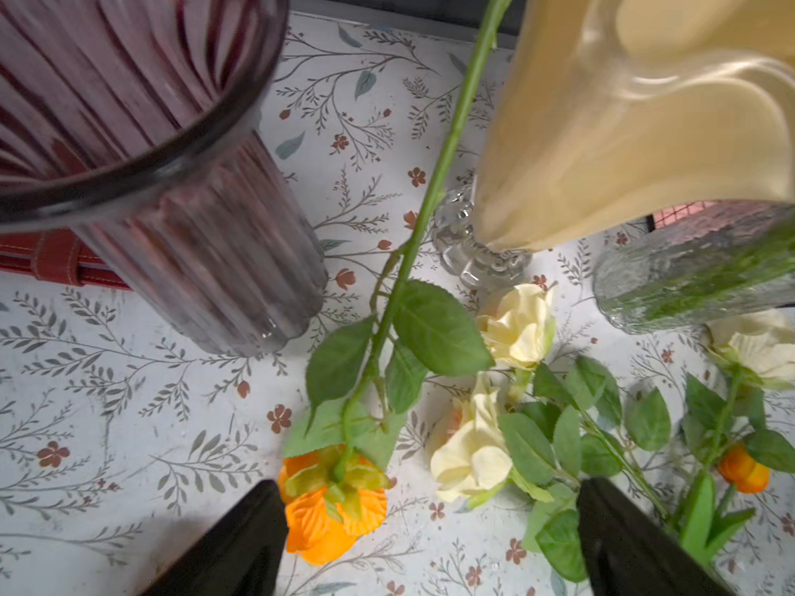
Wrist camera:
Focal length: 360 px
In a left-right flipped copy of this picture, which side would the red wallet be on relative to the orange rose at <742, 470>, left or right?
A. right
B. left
A. right
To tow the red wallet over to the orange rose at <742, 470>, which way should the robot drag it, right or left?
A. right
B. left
A. right
